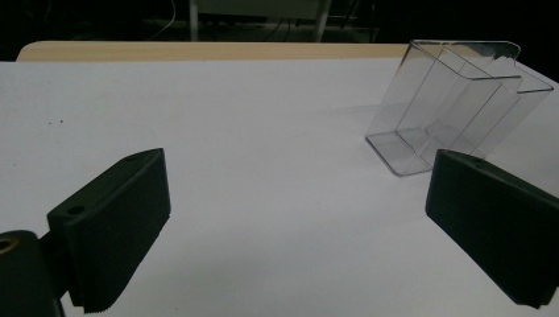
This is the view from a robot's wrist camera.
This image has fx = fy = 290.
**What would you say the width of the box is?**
Approximately 16.3cm.

